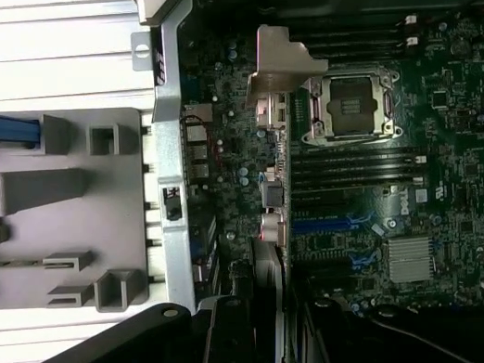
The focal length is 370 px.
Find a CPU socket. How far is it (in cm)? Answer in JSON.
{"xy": [352, 98], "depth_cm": 36.1}
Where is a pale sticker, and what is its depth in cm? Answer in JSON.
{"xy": [420, 193], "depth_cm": 36.8}
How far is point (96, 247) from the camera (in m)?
0.38
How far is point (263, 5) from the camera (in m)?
0.33
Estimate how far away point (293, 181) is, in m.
0.36
